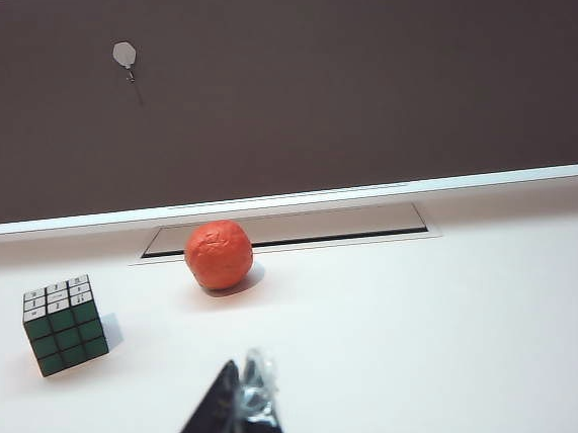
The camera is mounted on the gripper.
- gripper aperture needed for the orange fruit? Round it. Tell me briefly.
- Measured across, the orange fruit comes to 7 centimeters.
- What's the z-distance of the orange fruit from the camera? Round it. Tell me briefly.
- The orange fruit lies at roughly 47 centimeters from the camera.
